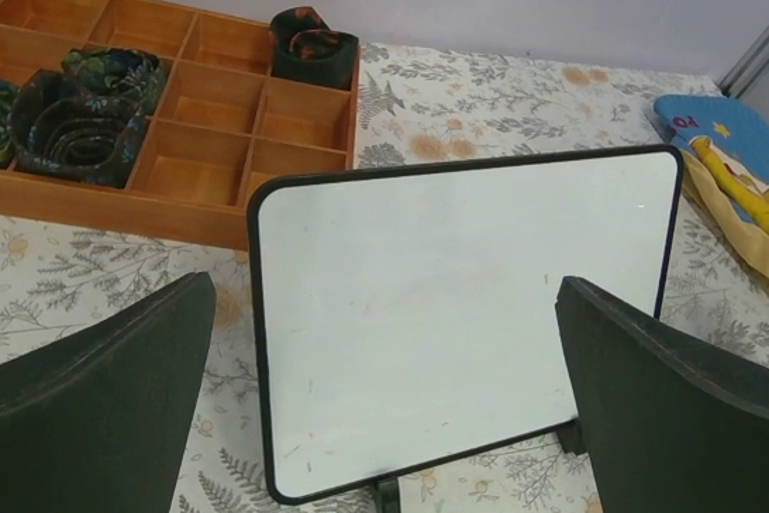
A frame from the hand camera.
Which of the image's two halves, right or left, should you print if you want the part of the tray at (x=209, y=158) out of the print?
right
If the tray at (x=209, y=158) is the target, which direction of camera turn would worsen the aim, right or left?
right
